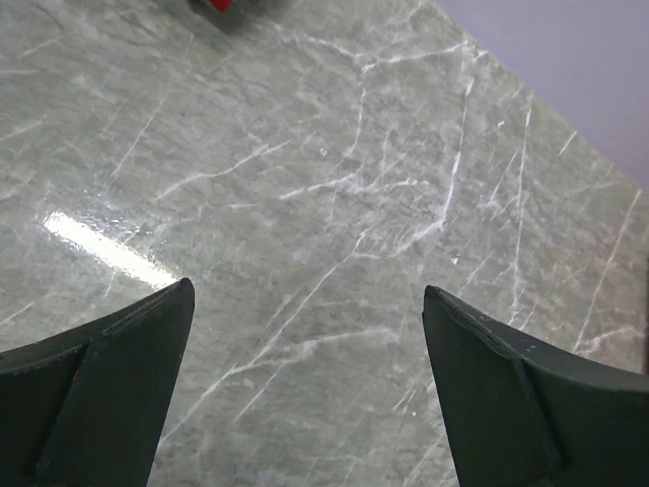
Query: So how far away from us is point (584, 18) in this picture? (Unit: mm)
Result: 439
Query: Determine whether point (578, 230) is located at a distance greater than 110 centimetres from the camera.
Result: no
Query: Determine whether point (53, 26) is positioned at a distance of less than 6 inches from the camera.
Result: no
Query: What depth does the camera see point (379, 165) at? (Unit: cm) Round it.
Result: 40
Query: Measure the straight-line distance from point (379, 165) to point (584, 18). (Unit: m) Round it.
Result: 0.30
